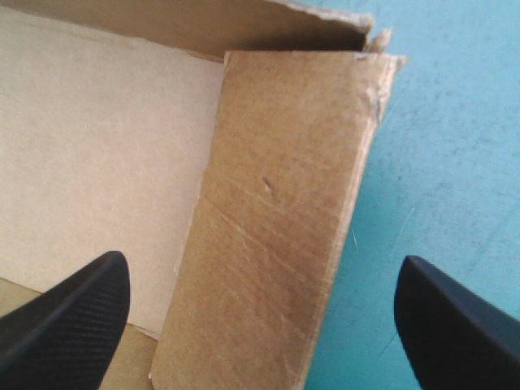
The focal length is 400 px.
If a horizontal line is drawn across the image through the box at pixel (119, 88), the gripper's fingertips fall below it.
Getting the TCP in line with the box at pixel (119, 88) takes 0.09 m left and 0.04 m up.
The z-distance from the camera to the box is 0.25 m.
